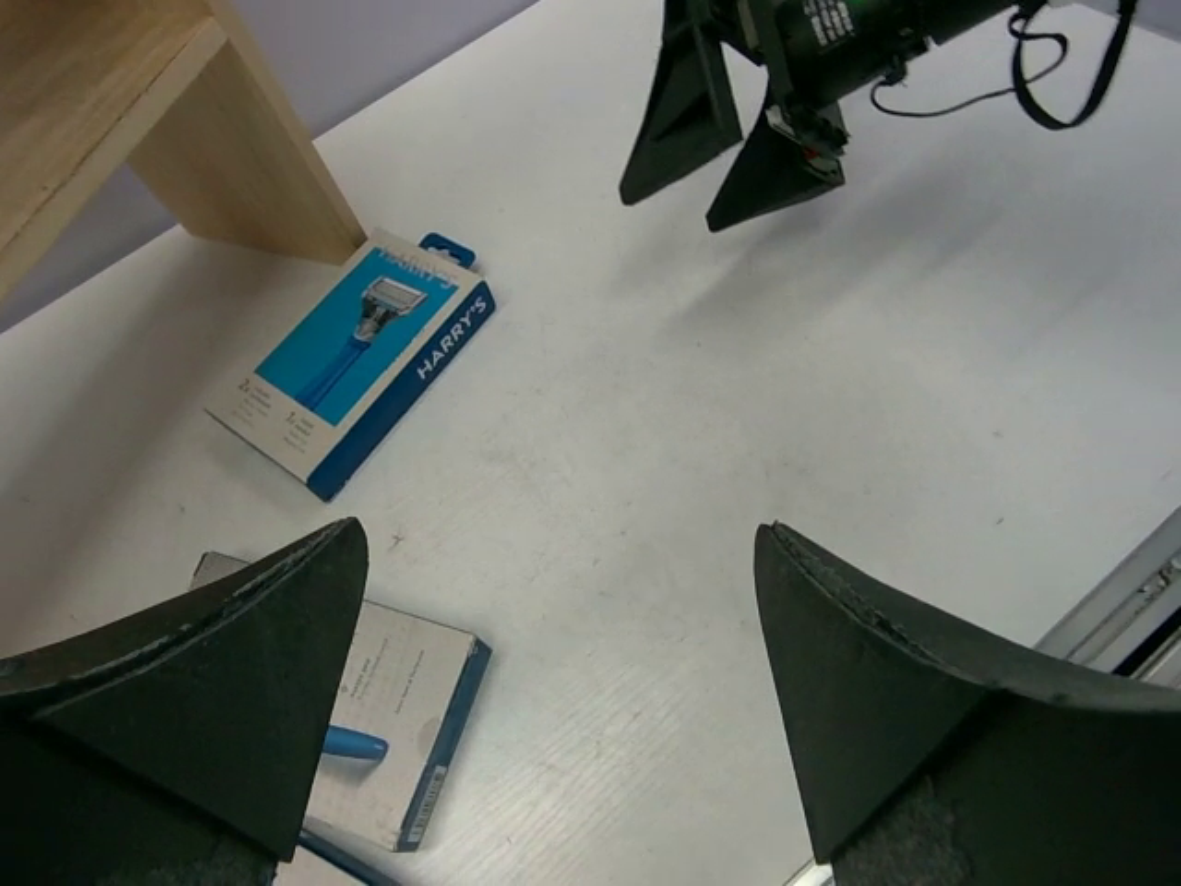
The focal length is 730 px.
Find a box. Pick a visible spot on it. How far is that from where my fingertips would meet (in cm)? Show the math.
Where the fingertips would meet: at (562, 535), depth: about 14.9 cm
Box: at (403, 309), depth: about 51.7 cm
Forward = object depth - fingertip depth = 51.7 - 14.9 = 36.8 cm
Right of the fingertips: about -12.6 cm
Down from the fingertips: about -11.9 cm
Straight-line distance = sqrt(forward^2 + right^2 + down^2) = sqrt(36.8^2 + (-12.6)^2 + (-11.9)^2) = 40.7 cm
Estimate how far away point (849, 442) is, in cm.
44.9
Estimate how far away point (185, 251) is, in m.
0.633
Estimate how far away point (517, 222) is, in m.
0.584
